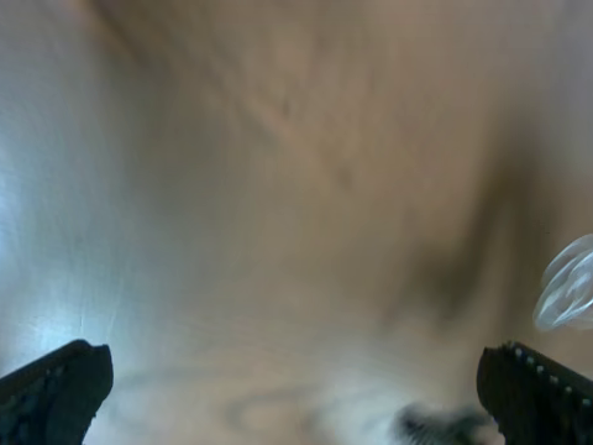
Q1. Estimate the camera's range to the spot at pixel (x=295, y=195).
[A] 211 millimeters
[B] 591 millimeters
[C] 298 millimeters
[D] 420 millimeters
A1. C

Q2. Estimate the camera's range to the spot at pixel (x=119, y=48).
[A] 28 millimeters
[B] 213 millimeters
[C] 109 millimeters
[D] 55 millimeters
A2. B

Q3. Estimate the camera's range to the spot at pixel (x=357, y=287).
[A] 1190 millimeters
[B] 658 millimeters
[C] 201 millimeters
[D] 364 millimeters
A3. D

